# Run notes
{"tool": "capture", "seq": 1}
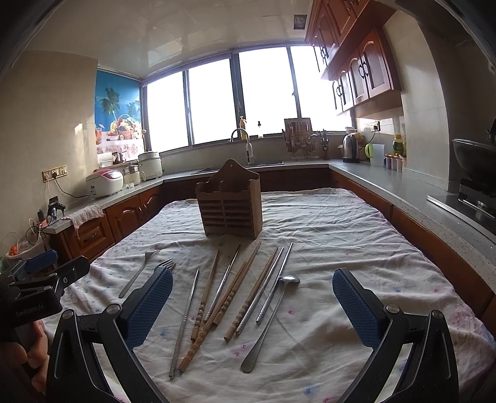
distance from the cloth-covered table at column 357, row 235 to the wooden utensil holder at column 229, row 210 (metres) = 0.30
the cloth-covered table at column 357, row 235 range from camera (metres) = 0.39
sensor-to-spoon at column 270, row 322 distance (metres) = 0.21
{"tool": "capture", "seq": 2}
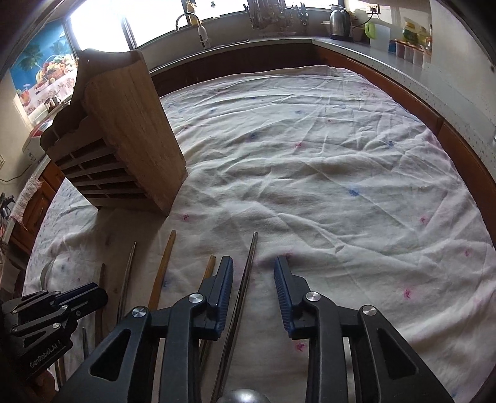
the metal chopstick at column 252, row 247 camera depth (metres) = 0.14
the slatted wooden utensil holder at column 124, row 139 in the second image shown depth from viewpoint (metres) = 0.11
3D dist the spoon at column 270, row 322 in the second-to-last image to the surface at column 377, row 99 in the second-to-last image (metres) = 1.33
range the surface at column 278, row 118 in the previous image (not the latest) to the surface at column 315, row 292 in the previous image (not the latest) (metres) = 2.07
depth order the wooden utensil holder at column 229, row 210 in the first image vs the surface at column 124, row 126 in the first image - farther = surface at column 124, row 126 in the first image
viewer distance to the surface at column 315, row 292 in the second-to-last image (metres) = 0.25
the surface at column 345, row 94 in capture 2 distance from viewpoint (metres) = 0.26
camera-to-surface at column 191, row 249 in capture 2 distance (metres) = 0.14
